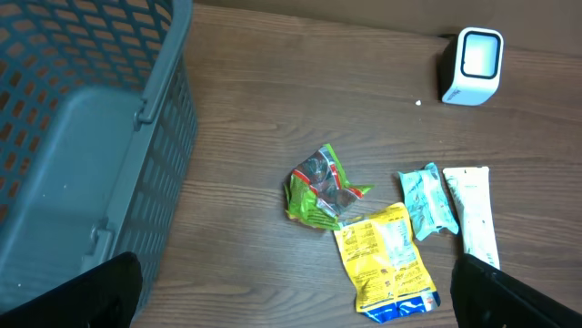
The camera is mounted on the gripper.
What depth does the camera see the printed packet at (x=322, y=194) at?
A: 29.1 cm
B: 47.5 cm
B
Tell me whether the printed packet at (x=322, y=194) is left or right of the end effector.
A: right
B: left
A
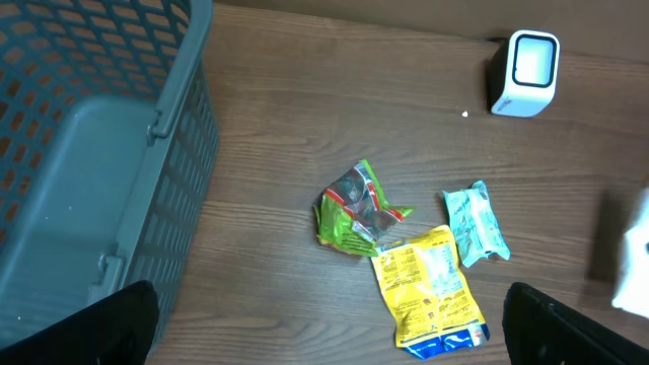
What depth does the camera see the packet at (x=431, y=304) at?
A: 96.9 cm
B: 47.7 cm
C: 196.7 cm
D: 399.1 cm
B
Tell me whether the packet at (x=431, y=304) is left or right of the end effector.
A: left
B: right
B
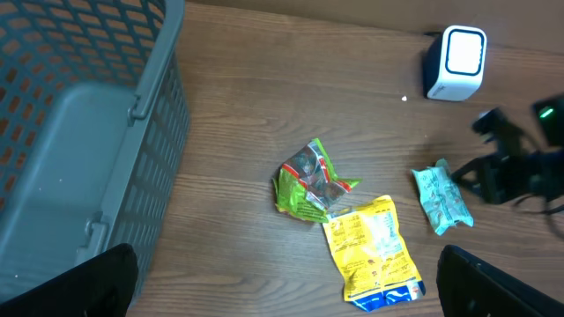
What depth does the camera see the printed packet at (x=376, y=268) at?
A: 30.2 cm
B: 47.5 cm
B
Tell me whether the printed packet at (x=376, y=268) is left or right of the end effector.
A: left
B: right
B
